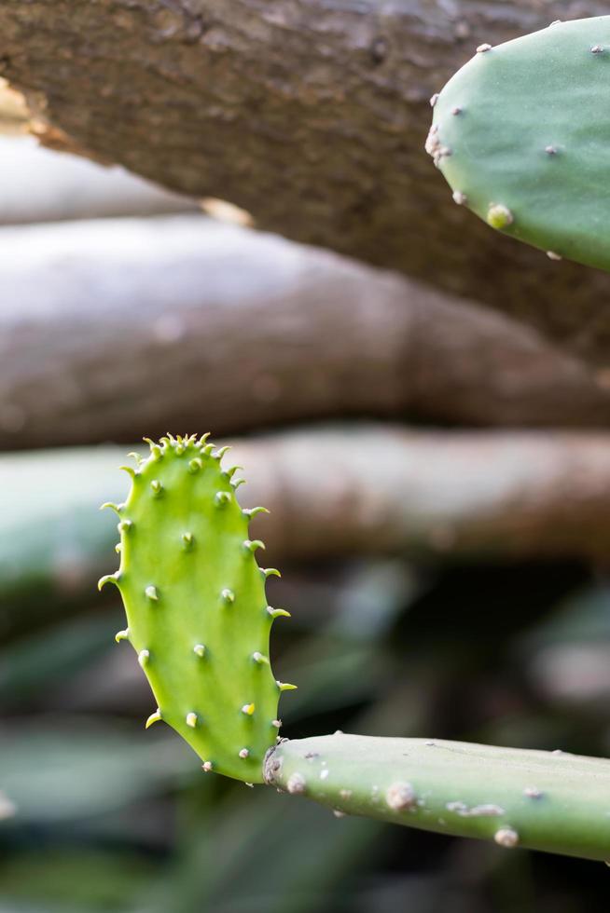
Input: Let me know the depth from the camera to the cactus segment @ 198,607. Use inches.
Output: 16.1in
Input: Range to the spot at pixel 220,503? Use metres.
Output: 0.405m
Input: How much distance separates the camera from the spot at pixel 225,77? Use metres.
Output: 0.538m
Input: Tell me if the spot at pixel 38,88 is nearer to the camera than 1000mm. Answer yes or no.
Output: yes
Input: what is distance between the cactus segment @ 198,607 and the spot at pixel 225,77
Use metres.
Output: 0.214m
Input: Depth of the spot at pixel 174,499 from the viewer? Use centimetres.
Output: 40.6cm
